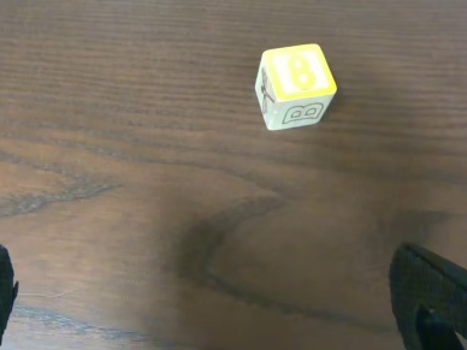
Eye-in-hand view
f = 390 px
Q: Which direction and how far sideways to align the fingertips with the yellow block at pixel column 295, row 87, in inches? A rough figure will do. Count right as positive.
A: 2
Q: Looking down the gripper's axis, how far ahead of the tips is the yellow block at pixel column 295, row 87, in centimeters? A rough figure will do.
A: 10
